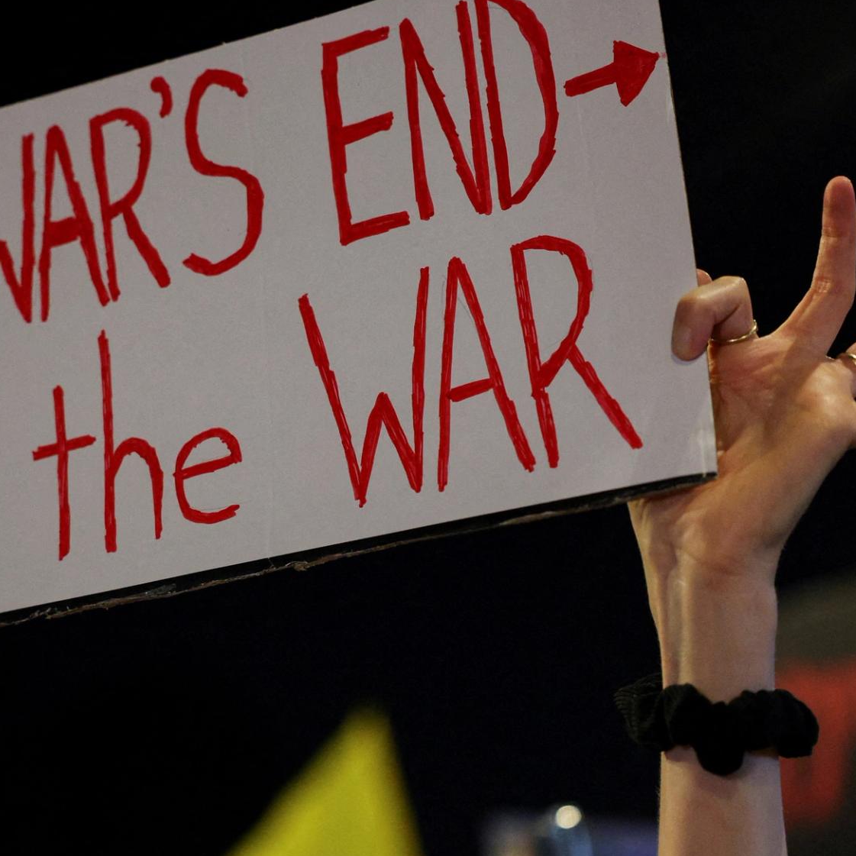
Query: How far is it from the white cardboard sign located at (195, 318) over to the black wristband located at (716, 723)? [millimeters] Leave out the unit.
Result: 285
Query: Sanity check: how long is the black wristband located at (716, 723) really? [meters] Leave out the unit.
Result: 0.083
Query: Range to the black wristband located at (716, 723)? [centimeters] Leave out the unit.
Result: 94.5
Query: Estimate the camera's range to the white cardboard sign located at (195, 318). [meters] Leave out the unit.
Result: 1.028
